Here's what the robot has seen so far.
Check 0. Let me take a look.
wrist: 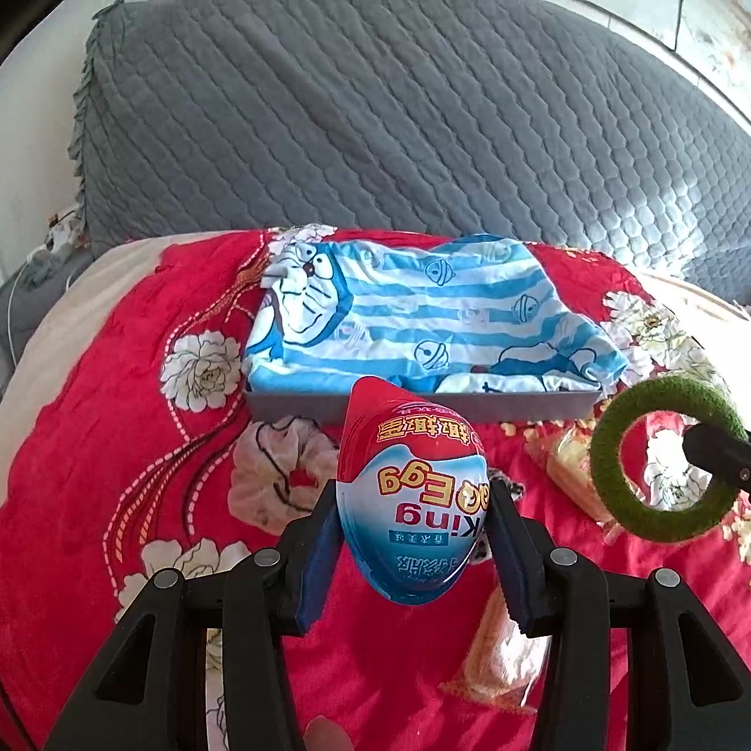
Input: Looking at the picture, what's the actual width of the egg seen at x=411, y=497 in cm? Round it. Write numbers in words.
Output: Five centimetres
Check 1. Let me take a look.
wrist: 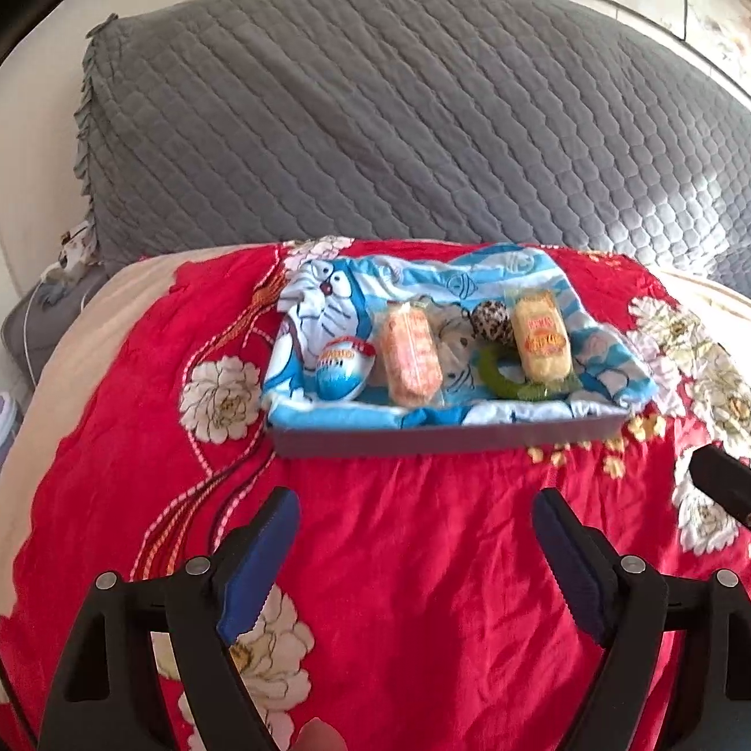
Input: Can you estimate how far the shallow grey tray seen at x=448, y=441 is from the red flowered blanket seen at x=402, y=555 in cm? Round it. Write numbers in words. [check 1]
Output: Nine centimetres
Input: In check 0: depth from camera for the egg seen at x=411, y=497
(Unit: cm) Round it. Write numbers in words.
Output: Nine centimetres
